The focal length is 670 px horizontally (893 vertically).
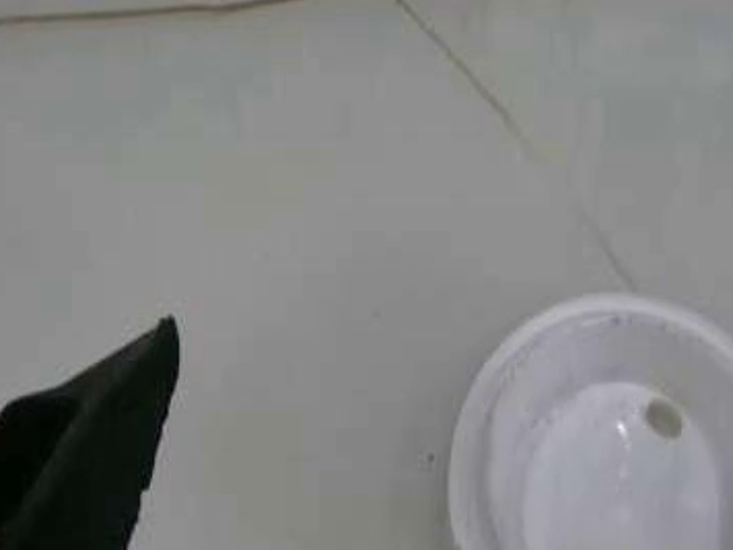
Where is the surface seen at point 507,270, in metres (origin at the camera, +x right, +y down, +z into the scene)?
(0.055, -0.001, 0.255)

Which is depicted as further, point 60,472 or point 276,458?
point 276,458

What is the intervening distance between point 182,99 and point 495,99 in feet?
0.53

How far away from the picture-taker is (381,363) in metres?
0.24

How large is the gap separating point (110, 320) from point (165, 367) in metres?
0.19

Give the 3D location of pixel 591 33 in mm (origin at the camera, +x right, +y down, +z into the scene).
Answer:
(108, -86, 318)

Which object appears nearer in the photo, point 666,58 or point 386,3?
point 666,58

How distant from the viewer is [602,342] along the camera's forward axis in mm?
220

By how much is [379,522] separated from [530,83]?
175 millimetres

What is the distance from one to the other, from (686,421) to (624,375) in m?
0.02

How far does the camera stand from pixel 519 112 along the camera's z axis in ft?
0.98

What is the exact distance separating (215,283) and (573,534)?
0.16m

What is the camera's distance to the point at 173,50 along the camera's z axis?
38.0 centimetres

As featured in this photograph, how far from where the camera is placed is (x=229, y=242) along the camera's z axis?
29.3 centimetres

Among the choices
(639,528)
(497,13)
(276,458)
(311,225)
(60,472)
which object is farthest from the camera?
(497,13)

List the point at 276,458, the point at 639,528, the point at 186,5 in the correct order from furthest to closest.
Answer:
1. the point at 186,5
2. the point at 276,458
3. the point at 639,528

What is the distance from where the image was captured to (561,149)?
0.929ft

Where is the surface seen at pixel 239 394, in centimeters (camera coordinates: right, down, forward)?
(-4.7, 3.4, 25.0)

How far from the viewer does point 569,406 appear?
21.4 cm

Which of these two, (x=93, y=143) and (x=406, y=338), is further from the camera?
(x=93, y=143)

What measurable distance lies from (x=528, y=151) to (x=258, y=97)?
13.9 centimetres

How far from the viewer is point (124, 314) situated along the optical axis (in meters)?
0.28

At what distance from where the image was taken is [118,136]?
34.9 centimetres
